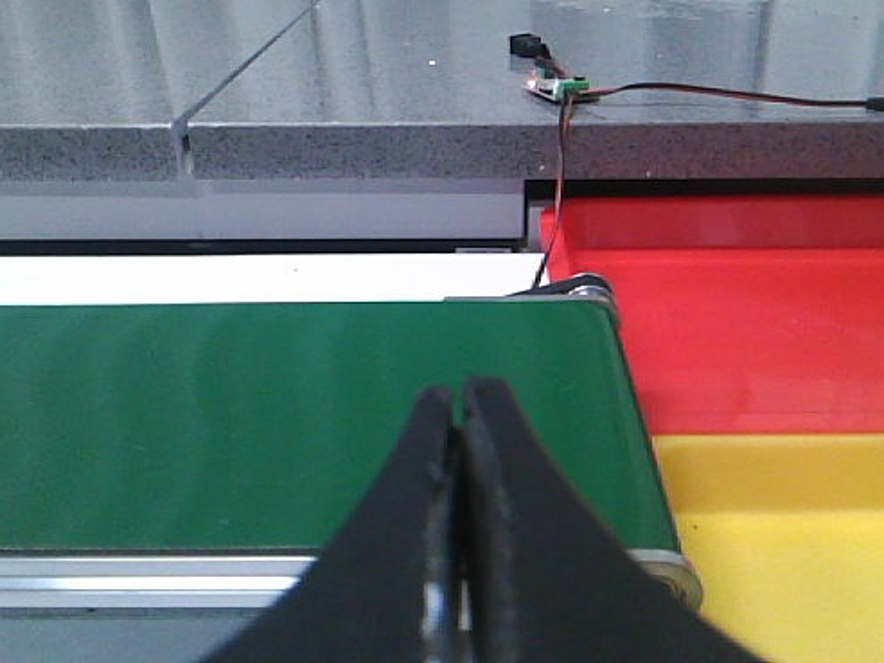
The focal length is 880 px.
**Which one, up or down in the camera frame, makes the tool point straight at the yellow tray near [836, 547]?**
down

**In the left-right direction, how far is the yellow tray near [836, 547] from the fingers? In inches, please. Round it. Just the number. Count right as positive.**
+6

**In gripper-forward terms, how far away is the yellow tray near [836, 547] from the tips? In inches, please. Round it. Just the number.**
7

